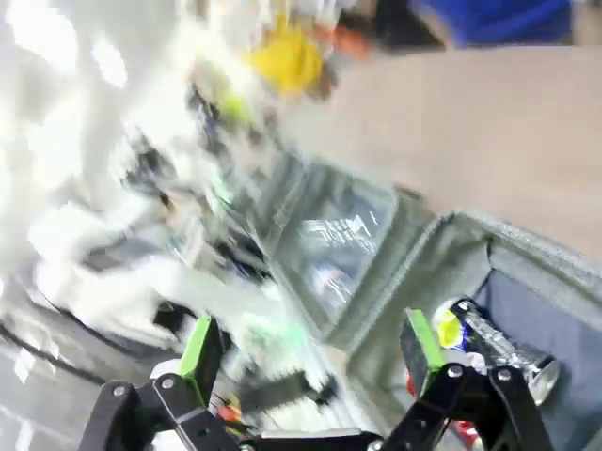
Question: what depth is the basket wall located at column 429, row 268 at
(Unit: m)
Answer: Around 0.348 meters.

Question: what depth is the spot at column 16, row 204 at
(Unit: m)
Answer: Around 2.273 meters.

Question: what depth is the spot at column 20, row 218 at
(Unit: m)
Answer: Around 2.415 meters.

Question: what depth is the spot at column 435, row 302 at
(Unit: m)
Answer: Around 0.360 meters.

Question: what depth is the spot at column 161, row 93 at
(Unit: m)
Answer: Around 4.875 meters.

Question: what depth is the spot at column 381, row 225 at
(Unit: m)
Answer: Around 0.543 meters.

